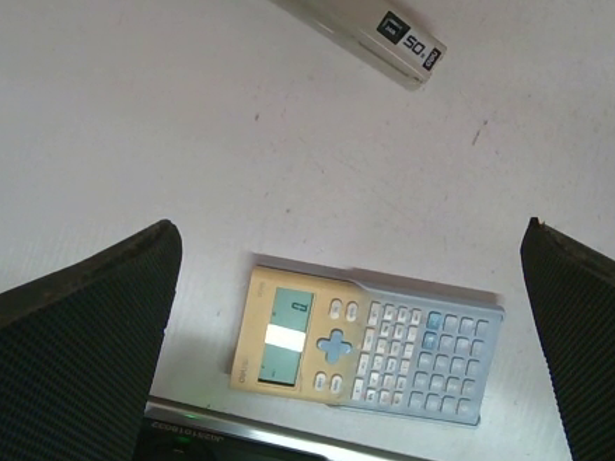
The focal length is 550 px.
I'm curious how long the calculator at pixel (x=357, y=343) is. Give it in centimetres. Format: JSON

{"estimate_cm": 15.7}

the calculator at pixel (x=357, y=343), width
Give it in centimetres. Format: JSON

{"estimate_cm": 7.9}

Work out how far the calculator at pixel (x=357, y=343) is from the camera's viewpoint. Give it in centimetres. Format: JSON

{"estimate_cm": 33.7}

